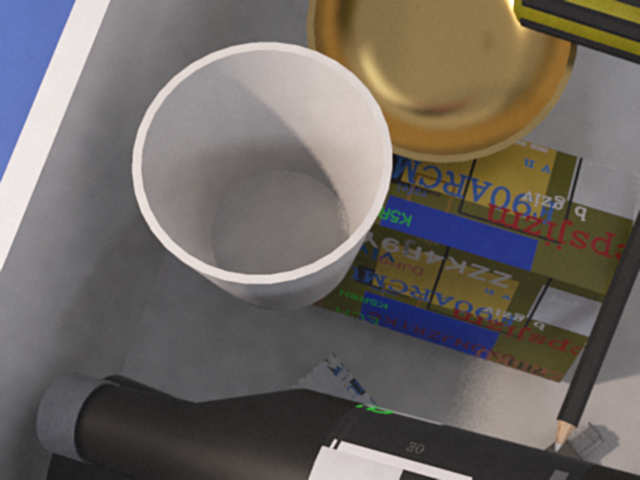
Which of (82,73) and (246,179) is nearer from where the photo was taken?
(82,73)

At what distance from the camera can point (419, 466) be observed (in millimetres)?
335

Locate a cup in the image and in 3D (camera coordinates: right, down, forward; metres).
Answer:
(264, 171), at (-0.023, -0.029, 0.489)

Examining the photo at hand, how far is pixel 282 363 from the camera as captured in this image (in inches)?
22.93

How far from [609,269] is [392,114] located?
0.114 metres

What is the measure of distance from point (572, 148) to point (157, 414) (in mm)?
306

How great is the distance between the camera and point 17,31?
0.635 m

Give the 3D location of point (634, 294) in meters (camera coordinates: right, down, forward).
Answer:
(0.159, 0.028, 0.588)

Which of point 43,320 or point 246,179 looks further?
point 246,179

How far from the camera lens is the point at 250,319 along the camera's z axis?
0.588 metres

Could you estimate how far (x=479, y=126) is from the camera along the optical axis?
1.660 ft

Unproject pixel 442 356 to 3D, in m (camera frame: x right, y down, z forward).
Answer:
(0.061, 0.058, 0.582)

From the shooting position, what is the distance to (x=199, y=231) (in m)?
0.465

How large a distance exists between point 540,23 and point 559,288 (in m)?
0.110

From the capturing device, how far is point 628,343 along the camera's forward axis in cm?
58.2

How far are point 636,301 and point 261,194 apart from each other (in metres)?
0.217

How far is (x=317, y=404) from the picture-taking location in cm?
36.5

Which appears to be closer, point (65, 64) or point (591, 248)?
point (65, 64)
